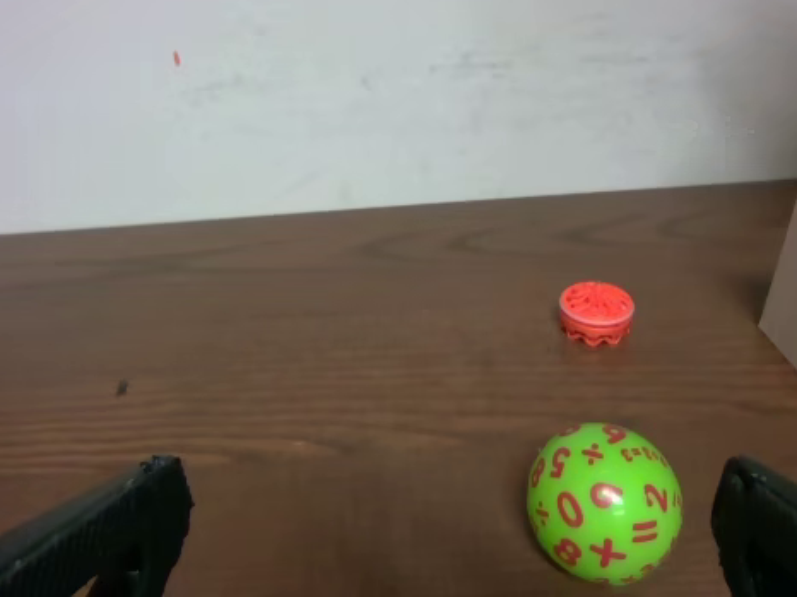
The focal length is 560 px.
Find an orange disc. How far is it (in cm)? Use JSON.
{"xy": [596, 303], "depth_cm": 39.1}
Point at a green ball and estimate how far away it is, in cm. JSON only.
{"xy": [602, 479], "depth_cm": 21.7}
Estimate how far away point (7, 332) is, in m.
0.439
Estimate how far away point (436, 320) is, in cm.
42.2
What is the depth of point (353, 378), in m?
0.371
